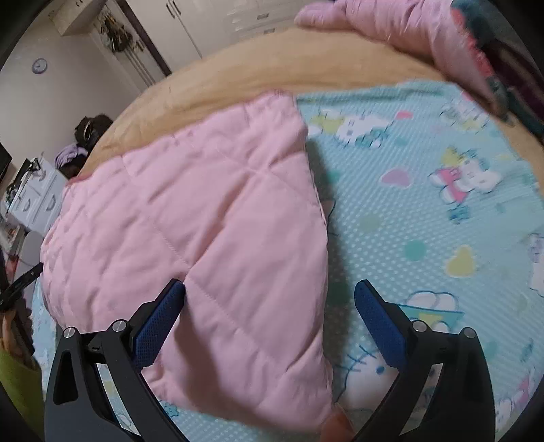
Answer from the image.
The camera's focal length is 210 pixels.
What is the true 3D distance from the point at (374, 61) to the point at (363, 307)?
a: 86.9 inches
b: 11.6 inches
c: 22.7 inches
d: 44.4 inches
c
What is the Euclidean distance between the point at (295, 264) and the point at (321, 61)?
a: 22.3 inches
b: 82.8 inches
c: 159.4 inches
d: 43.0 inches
a
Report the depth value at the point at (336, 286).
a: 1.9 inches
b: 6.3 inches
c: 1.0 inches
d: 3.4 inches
b
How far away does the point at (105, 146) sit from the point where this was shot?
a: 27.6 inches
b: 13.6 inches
a
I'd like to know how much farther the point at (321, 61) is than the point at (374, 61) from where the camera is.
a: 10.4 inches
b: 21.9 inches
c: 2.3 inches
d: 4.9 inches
c
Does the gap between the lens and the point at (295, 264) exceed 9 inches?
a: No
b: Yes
a
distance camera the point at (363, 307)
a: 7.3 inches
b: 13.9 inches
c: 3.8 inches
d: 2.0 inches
c
